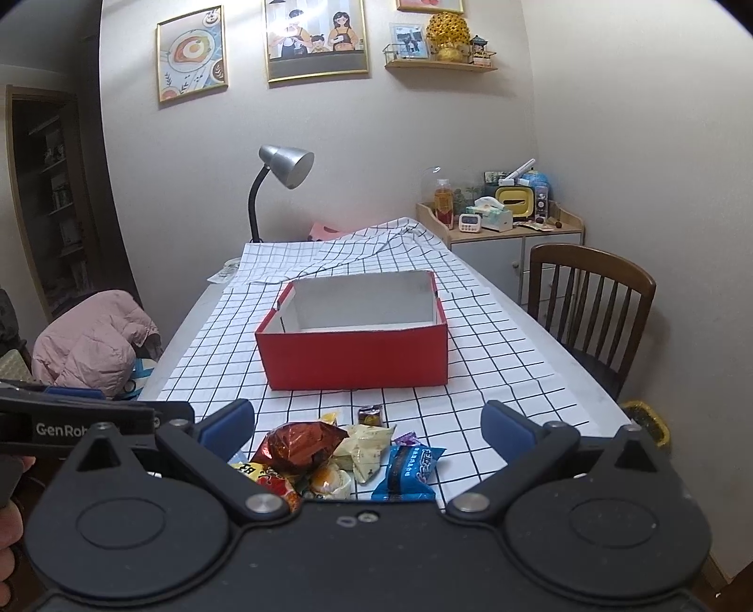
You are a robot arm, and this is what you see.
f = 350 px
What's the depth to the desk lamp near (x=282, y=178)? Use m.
1.015
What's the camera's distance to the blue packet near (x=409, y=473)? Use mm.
346
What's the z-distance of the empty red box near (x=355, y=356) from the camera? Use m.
0.508
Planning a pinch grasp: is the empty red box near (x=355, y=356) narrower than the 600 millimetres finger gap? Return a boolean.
True
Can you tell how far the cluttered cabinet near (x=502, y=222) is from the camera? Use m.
1.179
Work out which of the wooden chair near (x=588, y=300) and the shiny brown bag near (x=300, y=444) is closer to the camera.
shiny brown bag
